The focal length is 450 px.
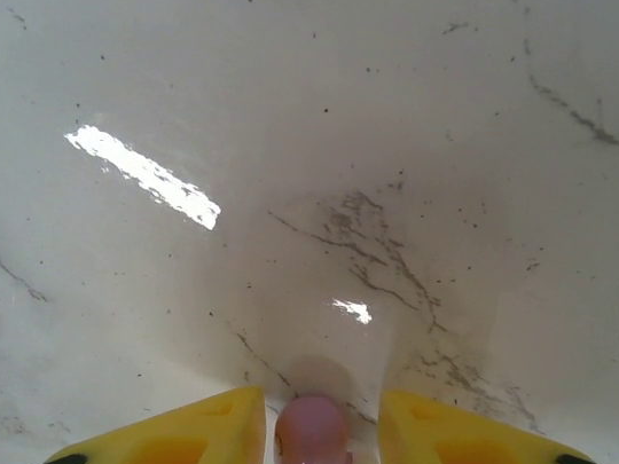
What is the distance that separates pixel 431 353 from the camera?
88 millimetres

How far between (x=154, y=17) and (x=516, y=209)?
64mm

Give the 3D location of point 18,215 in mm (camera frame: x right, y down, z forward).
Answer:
(-55, -3, 87)

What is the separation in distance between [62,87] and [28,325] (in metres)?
0.05

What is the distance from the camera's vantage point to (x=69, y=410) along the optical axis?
0.358 feet

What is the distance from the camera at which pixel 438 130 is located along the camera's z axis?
0.227 ft

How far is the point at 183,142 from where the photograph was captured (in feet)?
0.25

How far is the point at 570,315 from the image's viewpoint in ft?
0.26

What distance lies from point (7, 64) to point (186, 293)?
0.05m

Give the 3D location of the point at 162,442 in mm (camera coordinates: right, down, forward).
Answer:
(-23, 33, 70)

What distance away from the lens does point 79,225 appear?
0.281 feet

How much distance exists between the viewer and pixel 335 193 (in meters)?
0.08

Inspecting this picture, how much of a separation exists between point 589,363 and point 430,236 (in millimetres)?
41

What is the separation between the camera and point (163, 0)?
2.63 inches

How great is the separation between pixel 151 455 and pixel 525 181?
2.87 inches

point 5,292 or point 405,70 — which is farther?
point 5,292

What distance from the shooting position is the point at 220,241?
0.08 metres

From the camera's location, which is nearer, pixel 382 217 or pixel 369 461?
pixel 382 217

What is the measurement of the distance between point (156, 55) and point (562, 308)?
0.08m

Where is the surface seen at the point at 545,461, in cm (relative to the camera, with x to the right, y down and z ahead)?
(3.3, 3.2, 6.1)
